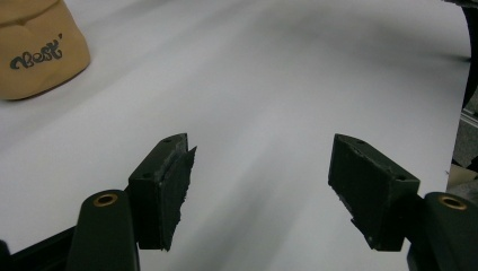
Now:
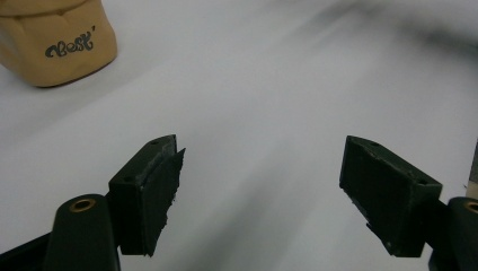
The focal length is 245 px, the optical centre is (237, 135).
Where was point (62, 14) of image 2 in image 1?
[23, 23]
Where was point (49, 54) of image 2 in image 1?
[14, 66]
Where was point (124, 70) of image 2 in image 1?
[99, 77]
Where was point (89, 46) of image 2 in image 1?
[58, 55]
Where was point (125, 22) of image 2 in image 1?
[99, 25]
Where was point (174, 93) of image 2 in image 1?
[151, 97]
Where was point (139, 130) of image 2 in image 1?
[116, 138]
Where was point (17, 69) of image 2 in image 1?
out of view
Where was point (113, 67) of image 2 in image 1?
[87, 74]
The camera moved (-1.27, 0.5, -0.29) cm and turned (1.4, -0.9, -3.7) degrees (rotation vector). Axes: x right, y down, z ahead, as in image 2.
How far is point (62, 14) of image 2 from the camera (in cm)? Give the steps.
Match in image 1: (23, 23)
Lens distortion: small
Corrected for the turn = (23, 23) rotated by (-1.4, 0.9, 3.7) degrees = (39, 19)
Disparity in x = 39 - 62 = -23 px
Pixels from centre = 39 - 237 = -198 px
Depth = (focal length * move right - pixels from centre * move ahead) / disparity = (245 * (-1.27) - (-198) * (-0.29)) / (-23) = (-311.15 - 57.42) / (-23) = -368.57 / (-23) = 16.0 cm
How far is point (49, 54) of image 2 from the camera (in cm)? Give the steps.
Match in image 1: (14, 66)
Lens distortion: small
Corrected for the turn = (14, 66) rotated by (-1.4, 0.9, 3.7) degrees = (27, 60)
Disparity in x = 27 - 49 = -22 px
Pixels from centre = 27 - 237 = -210 px
Depth = (focal length * move right - pixels from centre * move ahead) / disparity = (245 * (-1.27) - (-210) * (-0.29)) / (-22) = (-311.15 - 60.9) / (-22) = -372.05 / (-22) = 16.9 cm
